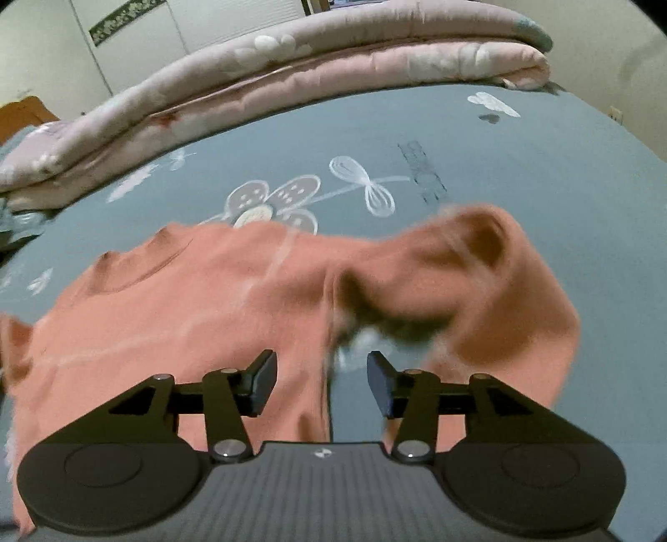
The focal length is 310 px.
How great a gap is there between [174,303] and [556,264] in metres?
0.322

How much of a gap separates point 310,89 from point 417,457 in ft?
1.915

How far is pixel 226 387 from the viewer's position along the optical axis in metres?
0.087

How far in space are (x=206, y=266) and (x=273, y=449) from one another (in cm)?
22.0

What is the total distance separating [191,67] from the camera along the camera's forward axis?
415mm

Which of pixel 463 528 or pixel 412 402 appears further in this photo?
pixel 412 402

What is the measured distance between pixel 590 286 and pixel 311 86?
20.76 inches

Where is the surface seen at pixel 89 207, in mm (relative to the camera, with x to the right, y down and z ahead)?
(-484, -163, 476)

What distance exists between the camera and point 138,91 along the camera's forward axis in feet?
1.383

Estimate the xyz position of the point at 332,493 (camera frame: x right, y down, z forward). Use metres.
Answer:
(0.001, 0.035, 0.045)

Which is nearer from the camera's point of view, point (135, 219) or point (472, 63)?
point (135, 219)

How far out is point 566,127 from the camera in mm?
338

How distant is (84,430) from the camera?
50mm

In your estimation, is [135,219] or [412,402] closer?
[412,402]

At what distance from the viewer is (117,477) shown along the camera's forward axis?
0.130ft

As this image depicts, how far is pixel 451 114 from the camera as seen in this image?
0.382 metres

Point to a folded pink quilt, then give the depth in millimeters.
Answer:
(334, 71), 468 millimeters

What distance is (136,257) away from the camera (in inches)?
11.26
